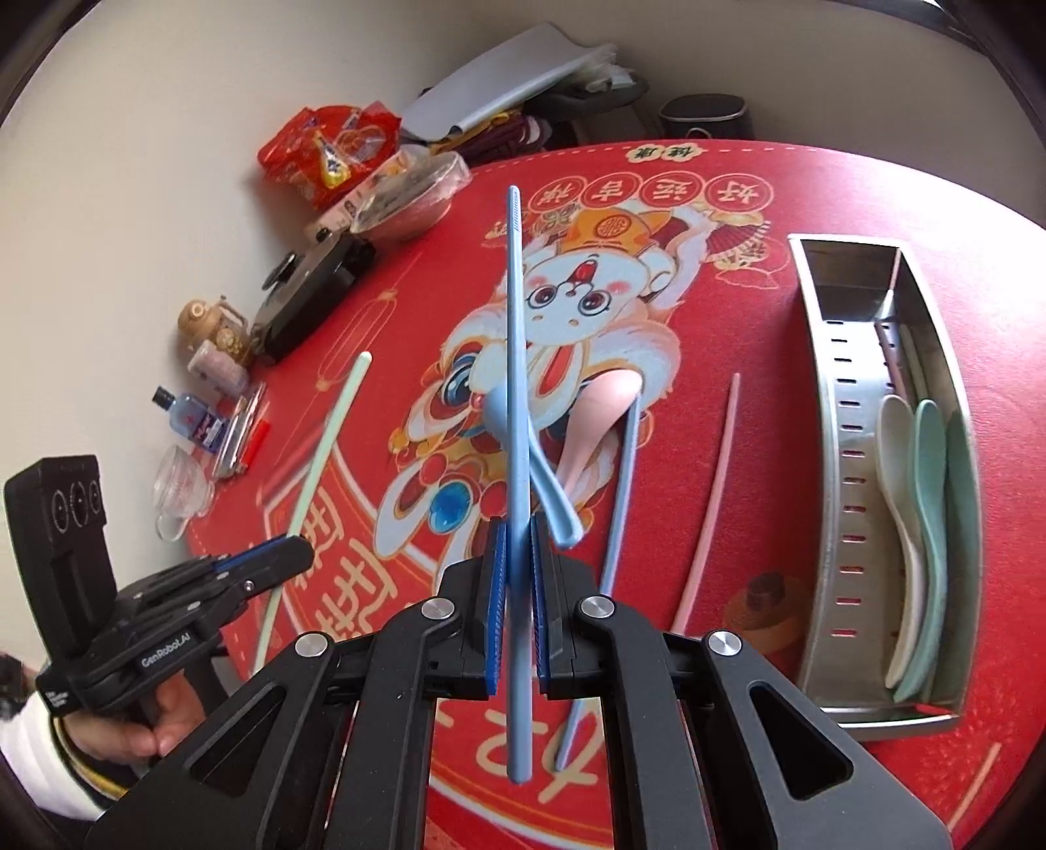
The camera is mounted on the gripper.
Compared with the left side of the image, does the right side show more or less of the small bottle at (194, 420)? less
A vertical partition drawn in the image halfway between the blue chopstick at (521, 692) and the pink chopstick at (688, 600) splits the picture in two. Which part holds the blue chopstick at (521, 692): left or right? left
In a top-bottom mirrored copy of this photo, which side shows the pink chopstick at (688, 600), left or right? right
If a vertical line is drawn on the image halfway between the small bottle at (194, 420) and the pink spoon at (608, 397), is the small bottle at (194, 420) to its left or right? left
